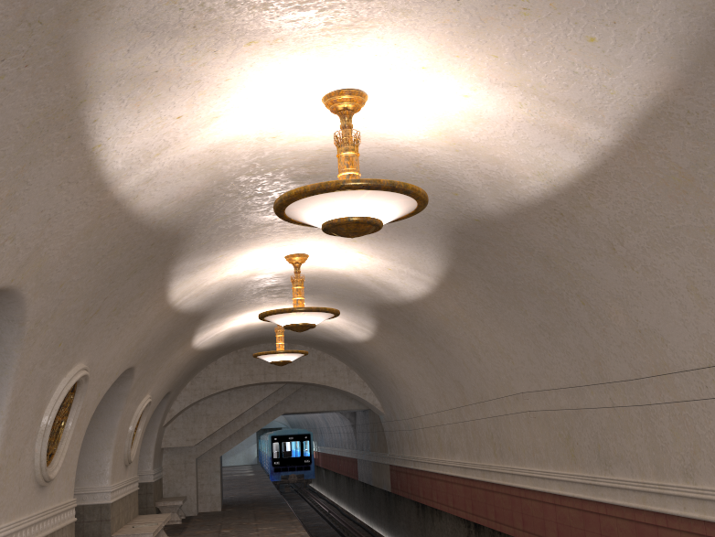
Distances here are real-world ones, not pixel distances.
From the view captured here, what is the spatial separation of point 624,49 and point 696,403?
324 cm

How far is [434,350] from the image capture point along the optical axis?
492 inches

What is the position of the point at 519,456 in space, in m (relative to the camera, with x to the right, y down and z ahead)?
(2.13, 2.46, 10.58)

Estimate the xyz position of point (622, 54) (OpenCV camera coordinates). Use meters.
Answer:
(1.41, -1.14, 4.36)

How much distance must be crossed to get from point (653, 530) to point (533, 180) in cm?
344

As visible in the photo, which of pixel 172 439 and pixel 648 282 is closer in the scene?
pixel 648 282

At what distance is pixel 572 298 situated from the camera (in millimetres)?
7441

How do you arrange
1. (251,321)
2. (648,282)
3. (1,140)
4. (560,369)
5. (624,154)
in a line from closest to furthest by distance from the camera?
(1,140) → (624,154) → (648,282) → (560,369) → (251,321)

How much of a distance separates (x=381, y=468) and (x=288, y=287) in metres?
10.4

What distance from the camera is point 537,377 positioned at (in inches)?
366

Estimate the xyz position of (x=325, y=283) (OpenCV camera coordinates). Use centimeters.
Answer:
(-46, 21, 1183)

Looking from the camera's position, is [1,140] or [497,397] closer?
[1,140]

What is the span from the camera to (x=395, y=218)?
533cm

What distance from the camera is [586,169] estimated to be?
18.5ft

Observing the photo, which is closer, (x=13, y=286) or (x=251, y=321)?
(x=13, y=286)

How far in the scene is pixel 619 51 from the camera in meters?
4.35

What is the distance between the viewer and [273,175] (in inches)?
268

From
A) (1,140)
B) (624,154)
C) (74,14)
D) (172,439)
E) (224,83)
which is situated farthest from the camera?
(172,439)

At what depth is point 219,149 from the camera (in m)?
5.83

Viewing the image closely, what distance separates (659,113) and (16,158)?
138 inches

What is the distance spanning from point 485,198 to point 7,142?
4.09m

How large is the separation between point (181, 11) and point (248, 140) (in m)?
2.03

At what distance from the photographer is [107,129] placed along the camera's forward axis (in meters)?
4.57
